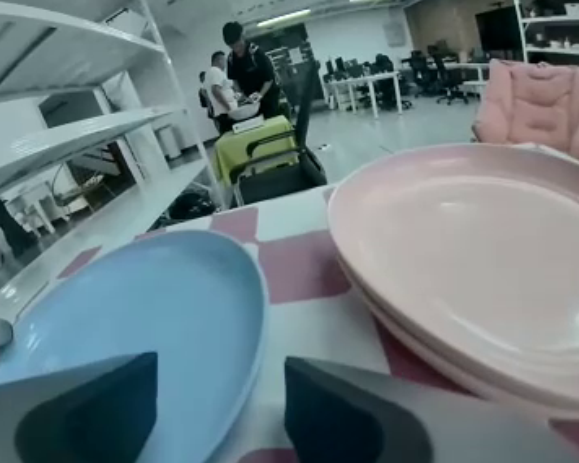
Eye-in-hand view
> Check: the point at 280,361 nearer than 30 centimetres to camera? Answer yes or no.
yes
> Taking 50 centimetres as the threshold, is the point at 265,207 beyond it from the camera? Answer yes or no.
no
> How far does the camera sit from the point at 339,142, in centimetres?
Close to 339.8 centimetres.
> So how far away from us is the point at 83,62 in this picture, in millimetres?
Roughly 818 millimetres from the viewpoint.
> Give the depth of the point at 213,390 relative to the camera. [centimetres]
I'd estimate 11.0 centimetres.
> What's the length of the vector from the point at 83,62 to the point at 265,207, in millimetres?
The distance is about 1379 millimetres.
